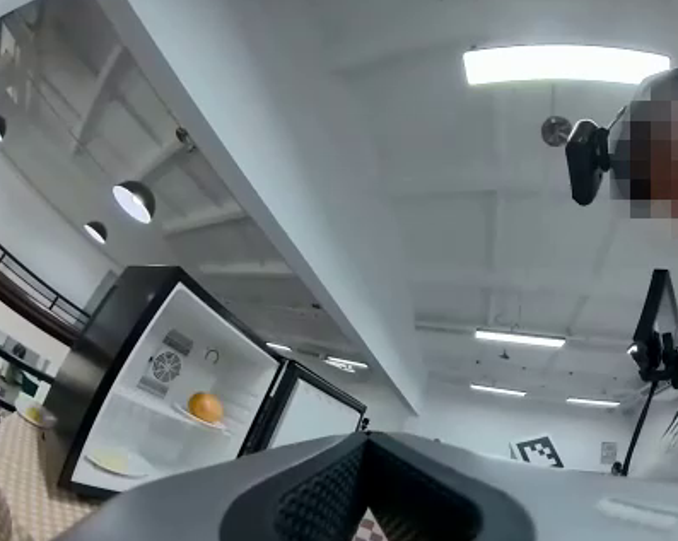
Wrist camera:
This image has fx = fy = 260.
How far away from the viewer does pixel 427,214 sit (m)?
3.07
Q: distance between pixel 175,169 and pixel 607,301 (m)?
7.02
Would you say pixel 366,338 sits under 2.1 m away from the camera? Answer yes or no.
No.
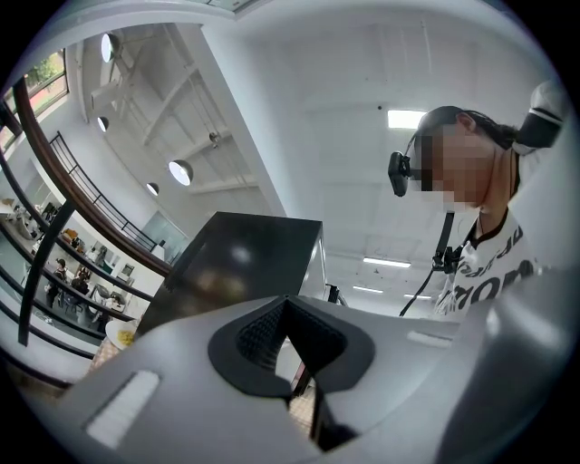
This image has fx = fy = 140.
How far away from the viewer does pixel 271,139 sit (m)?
1.31
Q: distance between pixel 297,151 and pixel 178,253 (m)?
6.44
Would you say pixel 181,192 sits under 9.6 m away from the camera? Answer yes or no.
Yes.
